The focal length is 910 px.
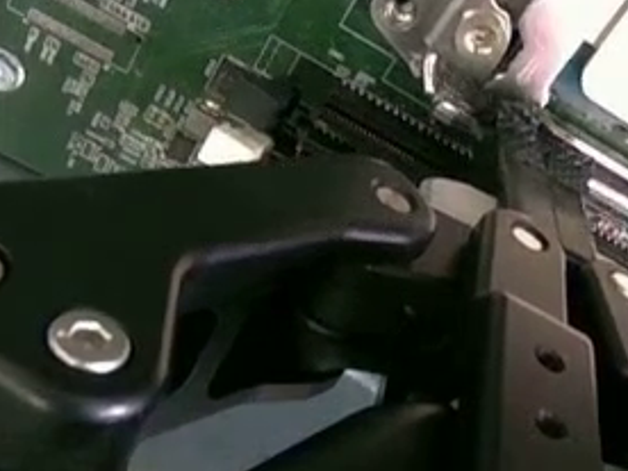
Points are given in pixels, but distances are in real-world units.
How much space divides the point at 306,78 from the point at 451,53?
0.025m

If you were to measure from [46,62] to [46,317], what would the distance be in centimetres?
9.5

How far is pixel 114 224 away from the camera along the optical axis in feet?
0.292

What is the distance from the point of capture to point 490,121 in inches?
5.77

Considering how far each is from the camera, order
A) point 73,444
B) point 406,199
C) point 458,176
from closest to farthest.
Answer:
point 73,444 → point 406,199 → point 458,176

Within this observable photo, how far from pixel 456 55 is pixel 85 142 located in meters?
0.069

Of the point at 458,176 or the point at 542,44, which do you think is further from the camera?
the point at 458,176

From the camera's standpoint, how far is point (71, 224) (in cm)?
8.7

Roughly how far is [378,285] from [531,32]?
0.176 feet

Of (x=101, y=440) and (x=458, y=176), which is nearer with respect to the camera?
(x=101, y=440)

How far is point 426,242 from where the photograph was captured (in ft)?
0.366

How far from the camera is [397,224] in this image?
0.352 feet

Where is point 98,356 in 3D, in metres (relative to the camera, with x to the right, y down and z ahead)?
(-0.017, 0.010, 0.075)

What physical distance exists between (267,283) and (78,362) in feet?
0.101

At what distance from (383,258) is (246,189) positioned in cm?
1.8

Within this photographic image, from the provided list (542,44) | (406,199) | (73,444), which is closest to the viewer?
(73,444)

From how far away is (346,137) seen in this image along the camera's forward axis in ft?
0.503

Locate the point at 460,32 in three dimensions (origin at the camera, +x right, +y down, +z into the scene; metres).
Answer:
(0.023, -0.032, 0.139)

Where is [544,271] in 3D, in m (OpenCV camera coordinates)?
(0.028, 0.004, 0.107)

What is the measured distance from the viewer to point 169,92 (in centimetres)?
16.0

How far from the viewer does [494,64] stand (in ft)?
0.465

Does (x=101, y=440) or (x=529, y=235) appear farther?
(x=529, y=235)

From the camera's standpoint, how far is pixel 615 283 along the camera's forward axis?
117 mm
